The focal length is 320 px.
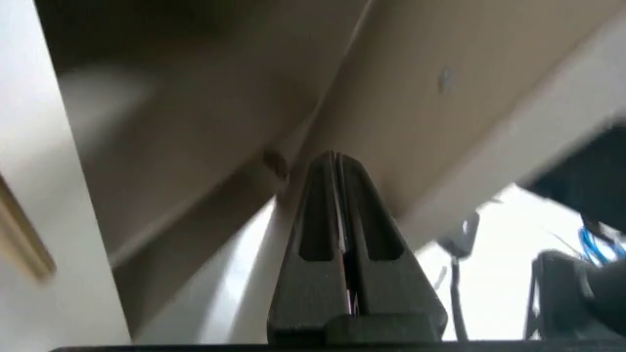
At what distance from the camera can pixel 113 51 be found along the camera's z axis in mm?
422

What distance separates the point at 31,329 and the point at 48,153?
15.2 centimetres

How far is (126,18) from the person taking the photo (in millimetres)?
473

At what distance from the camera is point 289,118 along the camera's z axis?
47.6cm

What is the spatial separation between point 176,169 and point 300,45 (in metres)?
0.272

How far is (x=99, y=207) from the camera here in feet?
0.966

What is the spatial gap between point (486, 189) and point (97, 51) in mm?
488

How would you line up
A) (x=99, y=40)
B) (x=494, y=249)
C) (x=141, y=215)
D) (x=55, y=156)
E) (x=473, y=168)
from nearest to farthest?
(x=473, y=168) → (x=55, y=156) → (x=141, y=215) → (x=99, y=40) → (x=494, y=249)

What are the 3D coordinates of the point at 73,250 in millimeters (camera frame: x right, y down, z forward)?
(-148, 45, 194)

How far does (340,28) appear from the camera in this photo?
441 millimetres

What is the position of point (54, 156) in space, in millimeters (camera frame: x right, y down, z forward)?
(-118, -10, 143)

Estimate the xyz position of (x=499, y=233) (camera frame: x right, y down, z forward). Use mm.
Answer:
(621, 181, 1047)

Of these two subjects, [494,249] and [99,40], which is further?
[494,249]

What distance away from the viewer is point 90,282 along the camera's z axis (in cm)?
23.2

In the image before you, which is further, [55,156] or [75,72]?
[75,72]

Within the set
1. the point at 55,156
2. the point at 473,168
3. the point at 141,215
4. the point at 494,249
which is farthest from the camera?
the point at 494,249

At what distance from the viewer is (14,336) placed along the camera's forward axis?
19.9cm

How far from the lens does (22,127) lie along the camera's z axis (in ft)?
0.396

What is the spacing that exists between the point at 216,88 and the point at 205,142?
10.9 cm

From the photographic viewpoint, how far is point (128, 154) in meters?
0.338

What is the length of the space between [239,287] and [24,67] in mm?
662

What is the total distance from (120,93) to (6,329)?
279mm

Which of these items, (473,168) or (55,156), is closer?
(473,168)
